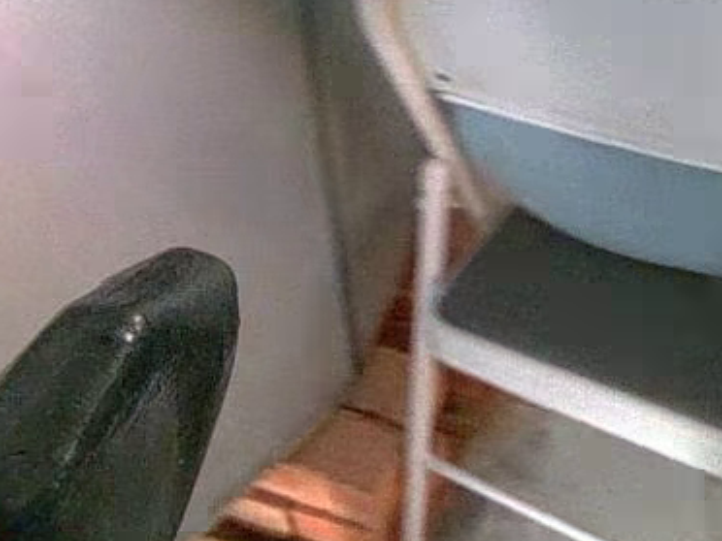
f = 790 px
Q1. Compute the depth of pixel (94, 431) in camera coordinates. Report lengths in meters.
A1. about 0.067 meters

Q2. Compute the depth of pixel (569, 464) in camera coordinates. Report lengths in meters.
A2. about 0.983 meters

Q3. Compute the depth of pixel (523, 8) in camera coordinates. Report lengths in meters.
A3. about 0.425 meters

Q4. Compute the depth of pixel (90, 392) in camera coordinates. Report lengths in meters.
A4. about 0.069 meters

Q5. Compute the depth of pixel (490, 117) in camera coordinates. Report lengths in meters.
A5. about 0.529 meters

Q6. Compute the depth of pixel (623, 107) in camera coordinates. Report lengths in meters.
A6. about 0.439 meters

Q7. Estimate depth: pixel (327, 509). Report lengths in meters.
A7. about 0.788 meters

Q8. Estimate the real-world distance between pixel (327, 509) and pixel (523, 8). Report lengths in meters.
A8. about 0.540 meters

